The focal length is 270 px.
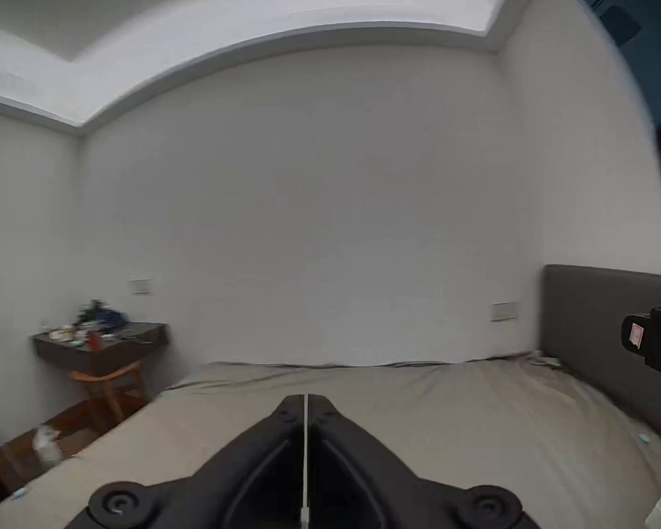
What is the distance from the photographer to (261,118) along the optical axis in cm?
131.6

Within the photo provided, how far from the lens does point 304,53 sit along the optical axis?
50.29 inches

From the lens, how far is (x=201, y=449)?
64.0 cm

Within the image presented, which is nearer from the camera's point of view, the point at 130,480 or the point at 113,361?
the point at 130,480

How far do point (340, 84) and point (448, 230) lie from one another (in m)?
0.980

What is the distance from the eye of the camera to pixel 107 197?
1.438m

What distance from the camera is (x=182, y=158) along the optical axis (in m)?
1.367

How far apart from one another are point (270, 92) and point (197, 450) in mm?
1726

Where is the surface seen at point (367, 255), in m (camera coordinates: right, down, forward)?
(0.181, -0.045, 1.301)

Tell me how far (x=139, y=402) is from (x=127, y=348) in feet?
1.598

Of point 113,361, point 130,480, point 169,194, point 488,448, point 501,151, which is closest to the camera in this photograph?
point 130,480

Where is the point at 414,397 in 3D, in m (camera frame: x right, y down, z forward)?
(0.356, 0.538, 0.975)

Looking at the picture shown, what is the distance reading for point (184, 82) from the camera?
1323mm

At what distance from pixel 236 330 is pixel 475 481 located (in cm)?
131.2

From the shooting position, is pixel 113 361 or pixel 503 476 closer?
pixel 503 476

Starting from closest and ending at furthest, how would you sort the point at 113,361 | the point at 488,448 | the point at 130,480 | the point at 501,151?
the point at 130,480, the point at 488,448, the point at 113,361, the point at 501,151

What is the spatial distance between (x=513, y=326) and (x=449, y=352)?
413 millimetres

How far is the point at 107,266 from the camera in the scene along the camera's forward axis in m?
1.466

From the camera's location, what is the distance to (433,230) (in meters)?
1.267

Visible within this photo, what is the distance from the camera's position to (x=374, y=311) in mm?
1309

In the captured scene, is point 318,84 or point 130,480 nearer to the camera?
point 130,480

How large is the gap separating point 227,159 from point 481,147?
139.8cm

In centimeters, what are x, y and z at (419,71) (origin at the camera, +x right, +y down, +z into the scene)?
(53.3, -111.5, 123.2)
